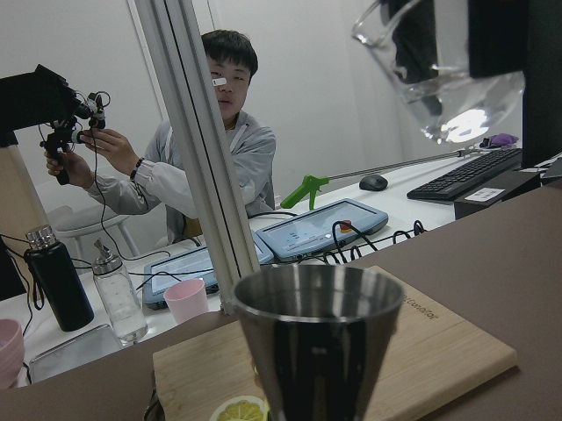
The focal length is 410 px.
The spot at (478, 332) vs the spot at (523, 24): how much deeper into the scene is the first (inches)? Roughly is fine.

The spot at (478, 332) is farther by 11in.

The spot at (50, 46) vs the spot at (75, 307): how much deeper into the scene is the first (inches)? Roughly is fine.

The spot at (50, 46) is farther by 47in.

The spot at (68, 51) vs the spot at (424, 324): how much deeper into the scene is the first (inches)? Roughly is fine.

The spot at (68, 51) is farther by 65in.

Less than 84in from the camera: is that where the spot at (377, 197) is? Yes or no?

Yes

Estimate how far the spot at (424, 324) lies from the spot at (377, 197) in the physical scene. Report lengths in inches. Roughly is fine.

Estimated: 32in.

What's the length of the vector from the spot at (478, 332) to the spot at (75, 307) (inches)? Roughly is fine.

It's about 31in.

